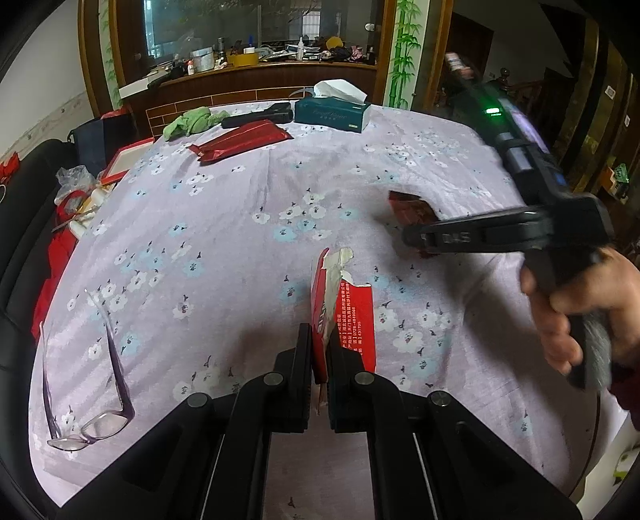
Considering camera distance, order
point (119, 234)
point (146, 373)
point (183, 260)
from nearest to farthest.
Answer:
point (146, 373), point (183, 260), point (119, 234)

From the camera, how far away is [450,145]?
0.458 meters

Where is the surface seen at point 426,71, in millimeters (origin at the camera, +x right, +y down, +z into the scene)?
(508, -923, 804)

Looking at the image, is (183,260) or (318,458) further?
(183,260)

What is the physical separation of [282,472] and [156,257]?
0.796ft

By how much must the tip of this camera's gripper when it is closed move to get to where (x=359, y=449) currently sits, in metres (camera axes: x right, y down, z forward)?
(0.029, 0.094, 0.006)

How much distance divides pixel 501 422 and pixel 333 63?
1.128 m

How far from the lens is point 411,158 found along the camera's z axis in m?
0.386

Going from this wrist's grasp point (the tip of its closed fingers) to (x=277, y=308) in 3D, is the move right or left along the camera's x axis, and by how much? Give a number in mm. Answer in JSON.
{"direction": "left", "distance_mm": 35}

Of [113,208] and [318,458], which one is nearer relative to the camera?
[318,458]

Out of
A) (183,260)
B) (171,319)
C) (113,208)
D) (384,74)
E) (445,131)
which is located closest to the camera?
(171,319)

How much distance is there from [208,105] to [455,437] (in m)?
1.196

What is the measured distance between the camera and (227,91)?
0.784 metres

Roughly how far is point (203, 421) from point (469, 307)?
0.241 metres

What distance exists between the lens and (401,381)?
6.66 inches

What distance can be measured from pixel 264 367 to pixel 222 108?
0.670m

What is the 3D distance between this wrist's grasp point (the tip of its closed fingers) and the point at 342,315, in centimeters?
1.8

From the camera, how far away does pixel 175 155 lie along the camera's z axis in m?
0.374

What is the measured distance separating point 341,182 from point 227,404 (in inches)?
12.04

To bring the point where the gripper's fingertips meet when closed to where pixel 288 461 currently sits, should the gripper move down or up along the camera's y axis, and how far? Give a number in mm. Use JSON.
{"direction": "down", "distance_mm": 100}

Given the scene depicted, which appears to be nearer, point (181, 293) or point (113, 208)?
point (181, 293)

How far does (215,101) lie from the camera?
0.815 m

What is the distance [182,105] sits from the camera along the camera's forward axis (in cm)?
80.6

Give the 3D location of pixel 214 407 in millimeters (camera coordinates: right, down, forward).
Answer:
(-32, 44, 63)

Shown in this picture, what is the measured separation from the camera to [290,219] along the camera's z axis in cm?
27.1

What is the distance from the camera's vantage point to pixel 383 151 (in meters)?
0.394

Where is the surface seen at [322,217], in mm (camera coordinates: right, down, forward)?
(4, -55, 275)
